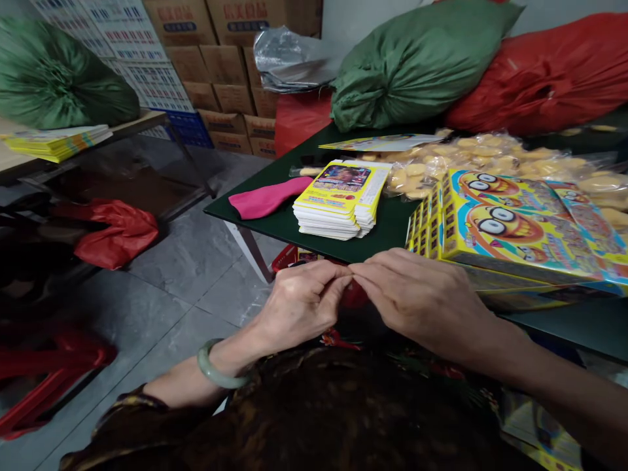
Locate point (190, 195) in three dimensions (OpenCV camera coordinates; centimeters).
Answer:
(-94.9, -40.6, 148.3)

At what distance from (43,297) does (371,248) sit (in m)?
1.655

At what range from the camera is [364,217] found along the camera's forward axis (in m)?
0.350

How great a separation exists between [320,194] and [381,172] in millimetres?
145

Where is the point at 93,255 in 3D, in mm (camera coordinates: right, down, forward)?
(-1278, 157, 1066)

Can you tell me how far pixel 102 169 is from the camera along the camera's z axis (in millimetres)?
958

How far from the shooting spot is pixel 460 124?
29.86 inches

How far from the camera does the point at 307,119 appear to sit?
1.169 metres

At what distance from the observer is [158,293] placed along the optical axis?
1066mm

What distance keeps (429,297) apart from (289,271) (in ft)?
0.327

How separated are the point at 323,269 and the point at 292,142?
1.454m

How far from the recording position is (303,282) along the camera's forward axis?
0.518ft

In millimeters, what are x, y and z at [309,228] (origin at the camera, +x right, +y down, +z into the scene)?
(-10, -17, 381)

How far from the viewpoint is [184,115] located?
1694mm

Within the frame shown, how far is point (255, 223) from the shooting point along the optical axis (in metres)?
0.438

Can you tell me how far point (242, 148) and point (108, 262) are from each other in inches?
65.95

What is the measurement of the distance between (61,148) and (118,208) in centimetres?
52.8

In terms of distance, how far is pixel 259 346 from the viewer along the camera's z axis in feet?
0.536
